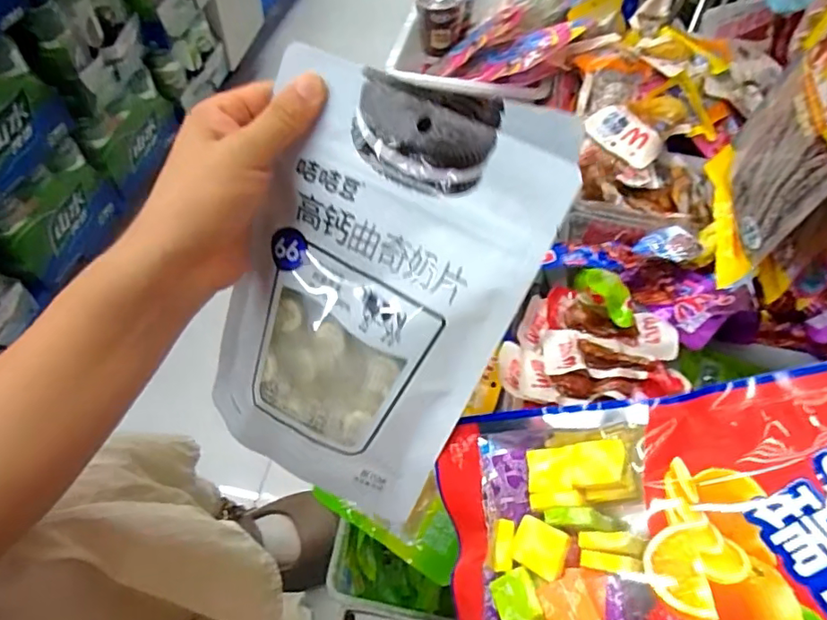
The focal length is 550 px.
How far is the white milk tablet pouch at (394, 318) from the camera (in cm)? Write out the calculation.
Endpoints: (508, 105), (396, 531)
Actual size ~ 24.4 cm
Size in the image = sqrt((508 - 396)**2 + (531 - 105)**2) = 440 px
Distance from the camera = focal length * actual size / size in the image = 550 * 24.4 / 440 = 30.5 cm
